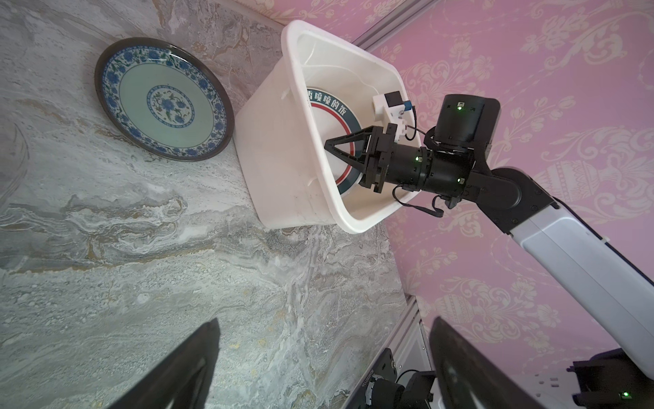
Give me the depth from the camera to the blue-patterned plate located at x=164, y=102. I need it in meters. 0.300 meters.
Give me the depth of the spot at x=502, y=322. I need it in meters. 0.591 meters.
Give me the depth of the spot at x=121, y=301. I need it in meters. 0.235 meters.
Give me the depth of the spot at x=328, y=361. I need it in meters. 0.418 meters.
